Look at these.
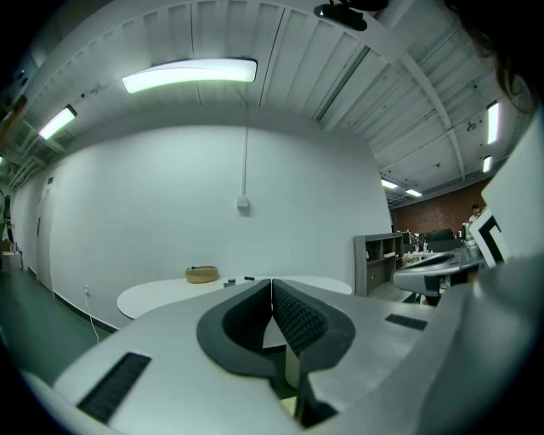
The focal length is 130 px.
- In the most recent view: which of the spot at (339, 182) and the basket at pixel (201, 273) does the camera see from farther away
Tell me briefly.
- Probably the spot at (339, 182).
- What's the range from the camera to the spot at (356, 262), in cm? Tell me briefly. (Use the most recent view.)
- Roughly 117.1 centimetres.
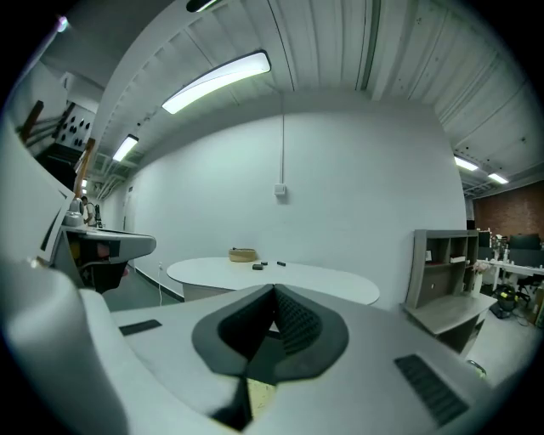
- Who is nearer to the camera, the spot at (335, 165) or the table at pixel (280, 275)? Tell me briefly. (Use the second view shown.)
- The table at pixel (280, 275) is in front.
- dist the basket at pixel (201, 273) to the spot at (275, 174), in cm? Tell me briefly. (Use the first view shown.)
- Around 100.7 centimetres, point to point.
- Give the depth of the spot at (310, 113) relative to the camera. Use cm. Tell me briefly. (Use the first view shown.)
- Close to 148.6 centimetres.
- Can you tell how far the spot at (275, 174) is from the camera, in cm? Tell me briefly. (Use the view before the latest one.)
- It's roughly 116.1 centimetres from the lens.
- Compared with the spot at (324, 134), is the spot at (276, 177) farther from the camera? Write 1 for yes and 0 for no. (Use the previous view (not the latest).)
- 0
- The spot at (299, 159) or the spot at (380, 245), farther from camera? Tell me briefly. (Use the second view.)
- The spot at (299, 159) lies farther out.
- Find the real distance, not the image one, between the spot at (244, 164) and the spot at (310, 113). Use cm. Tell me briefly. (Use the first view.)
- Straight line: 132.5 centimetres.
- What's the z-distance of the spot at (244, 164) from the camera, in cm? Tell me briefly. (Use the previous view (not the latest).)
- Looks like 110.4 centimetres.
